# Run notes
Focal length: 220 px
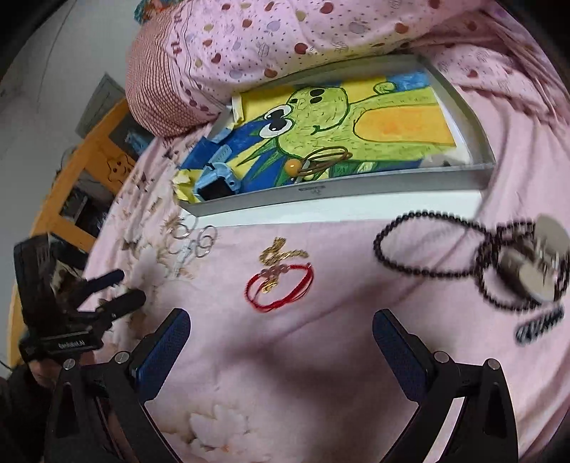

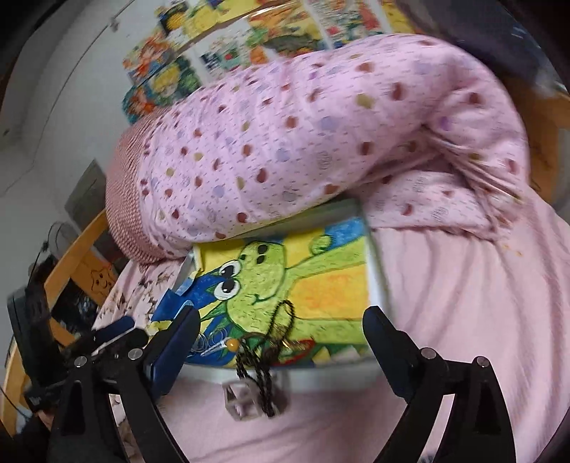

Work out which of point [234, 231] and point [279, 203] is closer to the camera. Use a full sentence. Between point [234, 231] and point [279, 203], the one more in the foreground is point [279, 203].
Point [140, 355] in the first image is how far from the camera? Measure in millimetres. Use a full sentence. The distance from the camera to point [140, 355] in the first image is 65 mm.
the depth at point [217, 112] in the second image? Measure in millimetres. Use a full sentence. The z-distance from the camera to point [217, 112] in the second image is 316 mm.
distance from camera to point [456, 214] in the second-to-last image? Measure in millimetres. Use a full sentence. Along the camera's viewing axis, point [456, 214] in the second-to-last image is 131 mm out.
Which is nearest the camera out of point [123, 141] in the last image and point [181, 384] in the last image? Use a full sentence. Between point [181, 384] in the last image and point [123, 141] in the last image, the nearer to the camera turns out to be point [181, 384] in the last image.
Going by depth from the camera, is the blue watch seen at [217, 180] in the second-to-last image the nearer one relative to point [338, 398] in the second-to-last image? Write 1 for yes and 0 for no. 0
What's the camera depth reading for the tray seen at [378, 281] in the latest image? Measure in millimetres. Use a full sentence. Looking through the camera, the tray seen at [378, 281] in the latest image is about 249 mm away.
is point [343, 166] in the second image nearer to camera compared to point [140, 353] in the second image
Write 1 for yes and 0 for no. 0
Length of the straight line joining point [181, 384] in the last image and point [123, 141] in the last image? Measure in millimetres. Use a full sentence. Taking depth into account, point [181, 384] in the last image and point [123, 141] in the last image are 661 mm apart.
